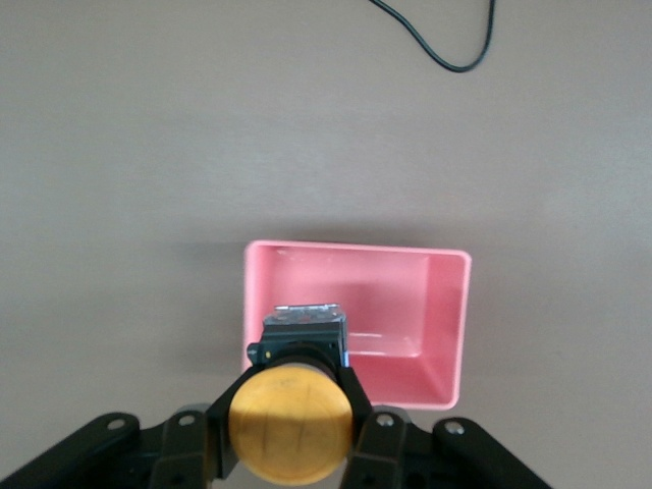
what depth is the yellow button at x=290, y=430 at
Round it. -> Depth: 12 centimetres.
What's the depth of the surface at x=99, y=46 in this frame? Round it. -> I'd say 31 centimetres.
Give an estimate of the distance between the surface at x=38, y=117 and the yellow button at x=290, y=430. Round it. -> roughly 33 centimetres
